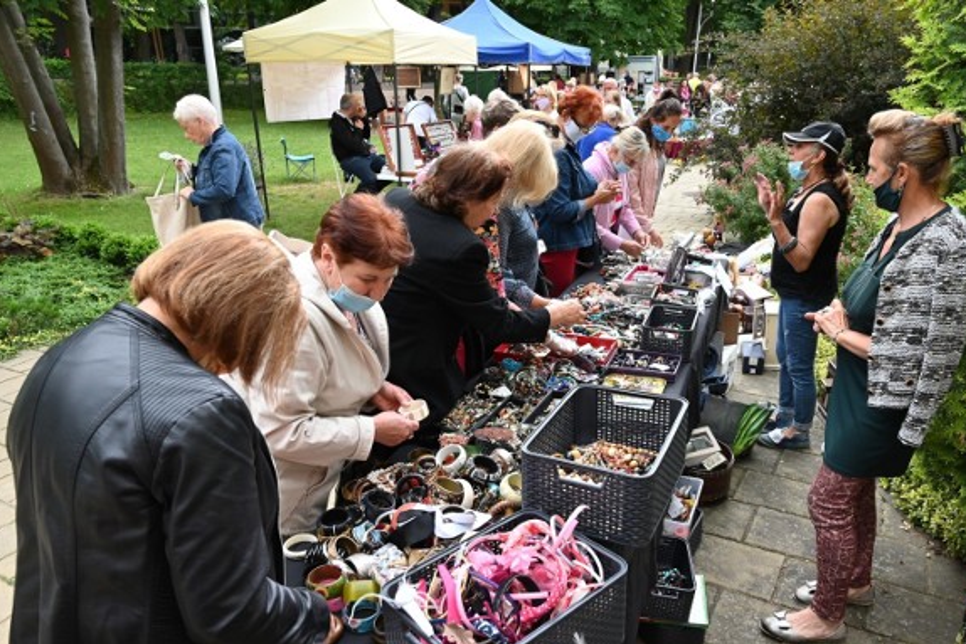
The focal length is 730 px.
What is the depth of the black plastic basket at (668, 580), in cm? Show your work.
Opposite edges: (681, 538), (665, 622)
Actual span ≈ 32.8 cm
Span in the image = √((681 − 665)² + (622 − 538)²) = 86 px
Distance from the camera = focal length × actual span / span in the image = 730 × 32.8 / 86 = 278.4 cm
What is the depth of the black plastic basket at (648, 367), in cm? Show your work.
Opposite edges: (611, 360), (679, 369)
Actual span ≈ 31.1 cm
Span in the image = √((679 − 611)² + (369 − 360)²) = 69 px
Distance from the camera = focal length × actual span / span in the image = 730 × 31.1 / 69 = 329.0 cm
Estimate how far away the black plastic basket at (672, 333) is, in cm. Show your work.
Opposite edges: (643, 324), (694, 333)
Actual span ≈ 24.2 cm
Span in the image = √((694 − 643)² + (333 − 324)²) = 52 px
Distance from the camera = focal length × actual span / span in the image = 730 × 24.2 / 52 = 339.7 cm
